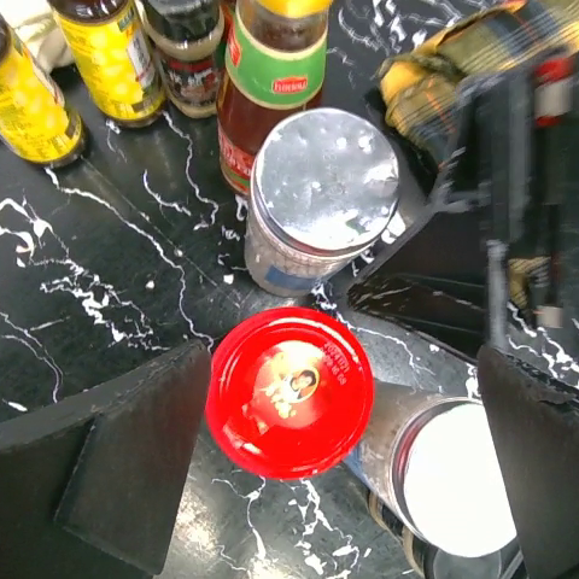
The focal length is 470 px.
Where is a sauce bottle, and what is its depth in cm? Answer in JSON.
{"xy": [276, 41], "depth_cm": 16.6}
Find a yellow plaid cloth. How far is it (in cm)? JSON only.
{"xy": [499, 36], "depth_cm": 32.7}
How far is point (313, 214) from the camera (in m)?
0.17
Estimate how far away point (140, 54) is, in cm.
24.6
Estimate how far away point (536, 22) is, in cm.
33.5
